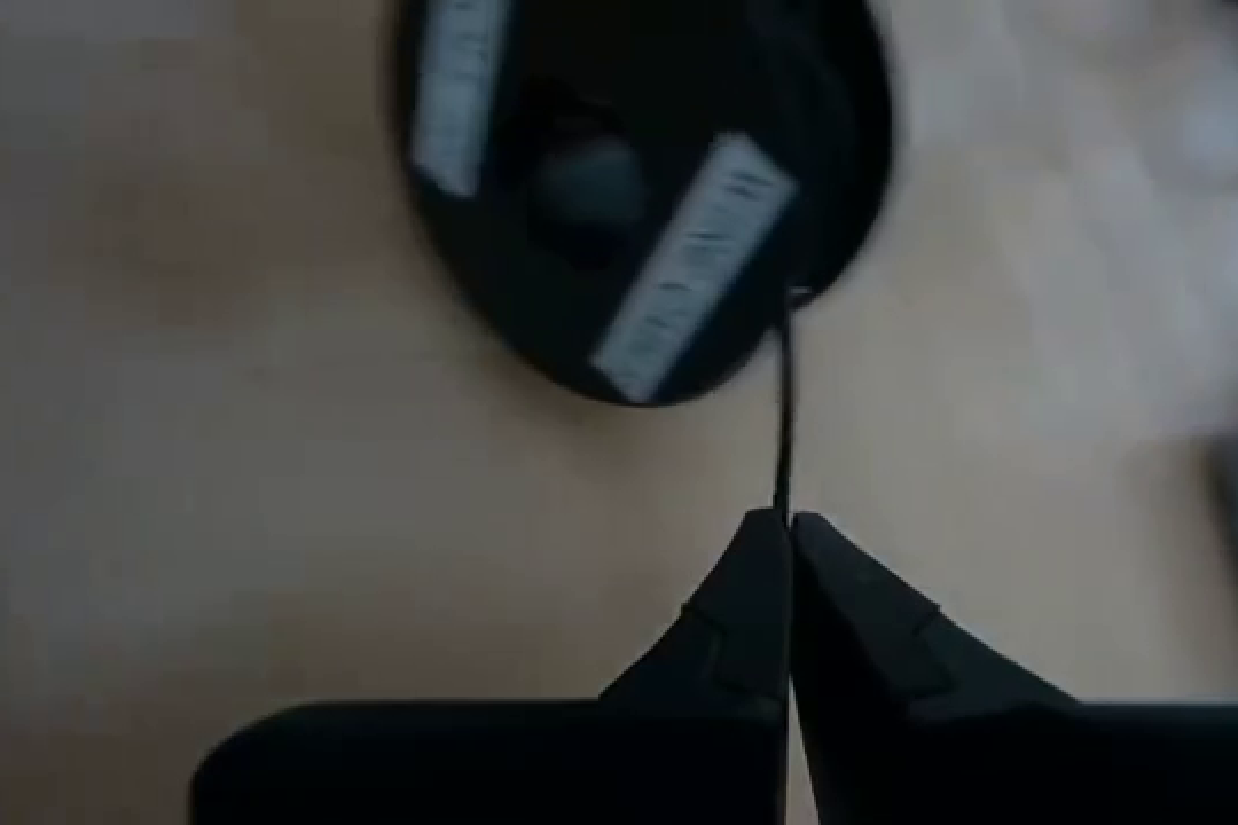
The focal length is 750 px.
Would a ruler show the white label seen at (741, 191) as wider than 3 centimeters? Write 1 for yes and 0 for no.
0
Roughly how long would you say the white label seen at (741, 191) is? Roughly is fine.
~4 centimeters
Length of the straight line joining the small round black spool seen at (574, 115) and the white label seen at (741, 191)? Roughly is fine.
~3 centimeters
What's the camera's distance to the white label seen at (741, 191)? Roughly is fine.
~10 centimeters
